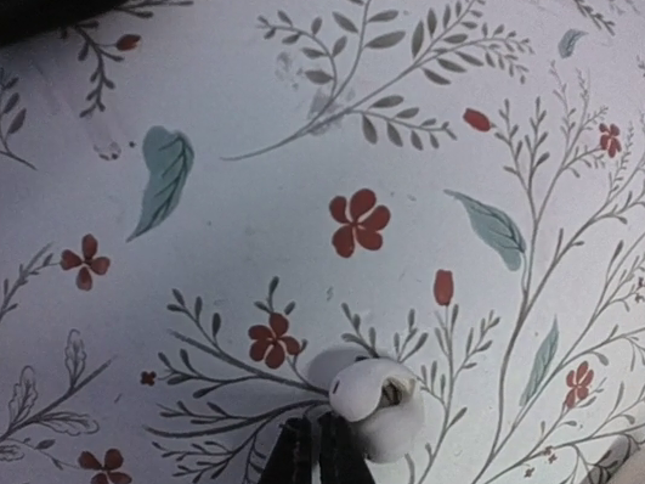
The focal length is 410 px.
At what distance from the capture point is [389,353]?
10.3cm

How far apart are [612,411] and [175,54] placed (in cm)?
18.7

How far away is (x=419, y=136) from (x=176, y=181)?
2.52 inches

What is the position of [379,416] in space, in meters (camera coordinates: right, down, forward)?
(0.015, 0.045, 0.100)

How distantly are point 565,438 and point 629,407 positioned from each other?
38mm

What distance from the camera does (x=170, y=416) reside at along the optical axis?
9.2 centimetres

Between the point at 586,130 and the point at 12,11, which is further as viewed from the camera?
the point at 586,130

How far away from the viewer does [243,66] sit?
0.098 meters

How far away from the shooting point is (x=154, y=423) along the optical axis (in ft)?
0.297

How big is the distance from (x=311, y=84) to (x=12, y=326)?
0.100 m

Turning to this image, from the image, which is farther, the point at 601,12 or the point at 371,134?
the point at 601,12

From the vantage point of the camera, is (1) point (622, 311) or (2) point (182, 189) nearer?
(2) point (182, 189)

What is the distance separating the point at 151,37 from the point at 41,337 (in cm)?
8.2

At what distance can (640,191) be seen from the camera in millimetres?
127

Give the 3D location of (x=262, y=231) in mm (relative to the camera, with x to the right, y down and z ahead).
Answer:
(-14, -2, 98)

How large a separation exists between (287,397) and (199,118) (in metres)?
0.072

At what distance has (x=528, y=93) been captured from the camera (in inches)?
4.58

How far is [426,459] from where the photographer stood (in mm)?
105

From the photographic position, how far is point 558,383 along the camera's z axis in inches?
4.54

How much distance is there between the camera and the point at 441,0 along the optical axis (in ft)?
0.365

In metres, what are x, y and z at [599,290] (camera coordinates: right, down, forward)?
(0.095, 0.017, 0.120)
